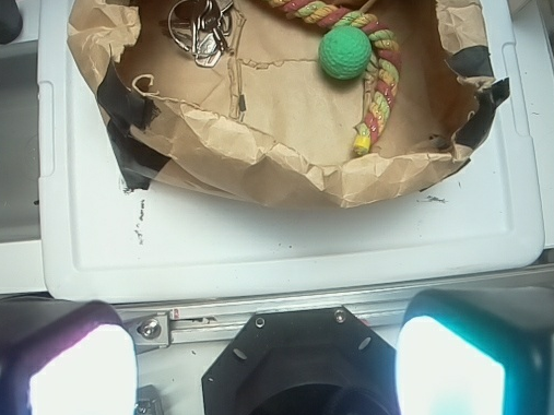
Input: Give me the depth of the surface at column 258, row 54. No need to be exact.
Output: The surface at column 258, row 54 sits about 32 centimeters away.
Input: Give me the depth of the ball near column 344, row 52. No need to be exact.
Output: The ball near column 344, row 52 sits about 29 centimeters away.
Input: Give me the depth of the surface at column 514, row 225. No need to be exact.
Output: The surface at column 514, row 225 sits about 32 centimeters away.
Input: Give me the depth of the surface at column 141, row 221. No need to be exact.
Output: The surface at column 141, row 221 sits about 31 centimeters away.
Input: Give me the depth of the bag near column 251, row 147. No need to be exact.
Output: The bag near column 251, row 147 sits about 20 centimeters away.
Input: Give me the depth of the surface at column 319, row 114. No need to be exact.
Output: The surface at column 319, row 114 sits about 31 centimeters away.
